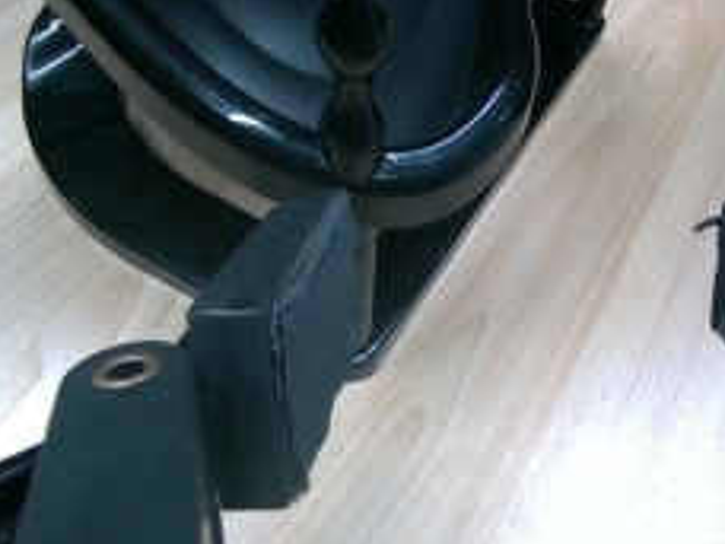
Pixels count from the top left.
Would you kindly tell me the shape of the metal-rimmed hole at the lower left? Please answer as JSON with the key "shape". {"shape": "round"}
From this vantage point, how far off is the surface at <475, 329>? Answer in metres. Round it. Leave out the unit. 0.28
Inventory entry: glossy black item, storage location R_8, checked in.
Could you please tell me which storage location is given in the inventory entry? The storage location given is R_8.
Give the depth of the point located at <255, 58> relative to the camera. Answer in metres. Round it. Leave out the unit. 0.19
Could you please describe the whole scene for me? A glossy black object with curved, rounded edges rests on a pale surface with a wood-grain pattern. Dark gripper parts reach in from the lower left, and a small part of another dark item shows at the right edge.
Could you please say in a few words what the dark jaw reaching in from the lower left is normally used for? Gripping and holding objects.
